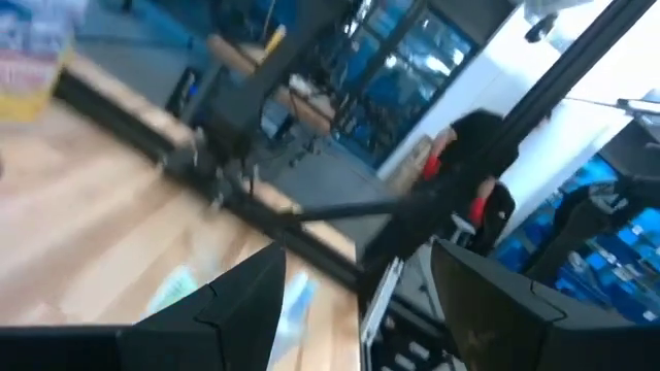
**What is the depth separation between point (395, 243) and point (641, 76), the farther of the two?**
About 2797mm

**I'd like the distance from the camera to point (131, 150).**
About 543mm

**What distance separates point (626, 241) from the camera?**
About 3944mm

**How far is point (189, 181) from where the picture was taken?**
About 556mm

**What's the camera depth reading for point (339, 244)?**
About 746mm

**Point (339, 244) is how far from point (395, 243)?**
About 183mm

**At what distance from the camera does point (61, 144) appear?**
About 455mm

